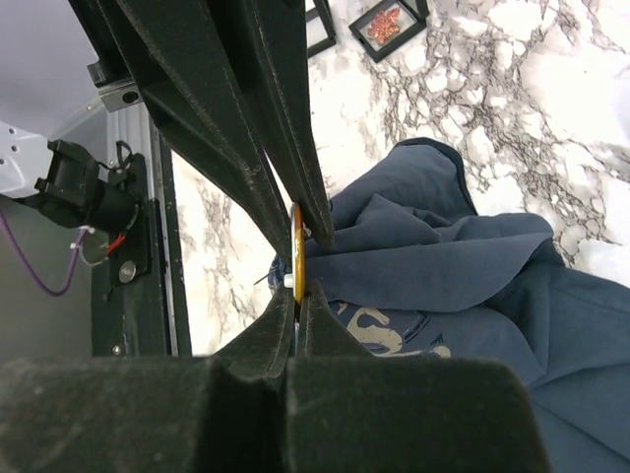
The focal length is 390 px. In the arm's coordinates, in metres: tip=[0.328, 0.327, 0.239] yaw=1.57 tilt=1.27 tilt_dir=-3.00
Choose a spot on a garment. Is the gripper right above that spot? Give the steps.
Garment: pixel (423, 276)
Spot straight below the gripper: (342, 309)
Offset right in the image ≈ 0.036 m
Offset up in the image ≈ 0.017 m
Image right, in the arm's axes = (cos(yaw), sin(yaw)) = (cos(1.57), sin(1.57)) = (0.001, 1.000)
Image up, in the arm's axes = (-sin(yaw), cos(yaw)) = (-1.000, 0.001)
Move = offset right · image right + offset up · image up = 0.036 · (0.001, 1.000) + 0.017 · (-1.000, 0.001) = (-0.017, 0.036) m
Target = tip + move = (0.328, 0.327) + (-0.017, 0.036) = (0.311, 0.363) m
Length of the move = √((-0.017)² + 0.036²) = 0.040 m
Lined up (within 0.02 m)? 0.040 ≥ 0.02, so no
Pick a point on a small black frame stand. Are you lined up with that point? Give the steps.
Small black frame stand: pixel (388, 25)
Spot straight below the gripper: (342, 309)
Offset right in the image ≈ 0.009 m
Offset up in the image ≈ 0.354 m
Image right, in the arm's axes = (cos(yaw), sin(yaw)) = (cos(1.57), sin(1.57)) = (0.001, 1.000)
Image up, in the arm's axes = (-sin(yaw), cos(yaw)) = (-1.000, 0.001)
Move = offset right · image right + offset up · image up = 0.009 · (0.001, 1.000) + 0.354 · (-1.000, 0.001) = (-0.354, 0.009) m
Target = tip + move = (0.328, 0.327) + (-0.354, 0.009) = (-0.026, 0.336) m
Length of the move = √((-0.354)² + 0.009²) = 0.354 m
Lined up (within 0.02 m)? 0.354 ≥ 0.02, so no
